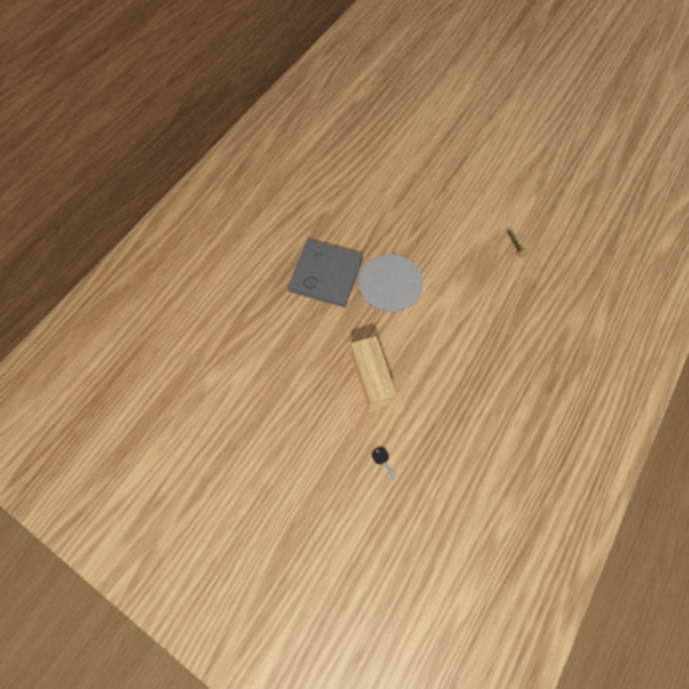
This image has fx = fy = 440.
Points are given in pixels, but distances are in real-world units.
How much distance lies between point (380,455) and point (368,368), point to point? about 4.8 in
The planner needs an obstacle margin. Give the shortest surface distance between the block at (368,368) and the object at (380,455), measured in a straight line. about 2.0 in
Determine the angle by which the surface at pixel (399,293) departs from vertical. about 90 deg
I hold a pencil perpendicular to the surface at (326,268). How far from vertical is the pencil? about 0 deg
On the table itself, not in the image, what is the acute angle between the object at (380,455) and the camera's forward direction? about 27 deg
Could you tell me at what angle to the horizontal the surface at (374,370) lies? about 0 deg
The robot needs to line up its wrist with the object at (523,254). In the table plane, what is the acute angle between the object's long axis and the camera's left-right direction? about 71 deg
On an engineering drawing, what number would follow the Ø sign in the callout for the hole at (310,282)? about 0.9 in
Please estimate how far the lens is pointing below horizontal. about 69 deg
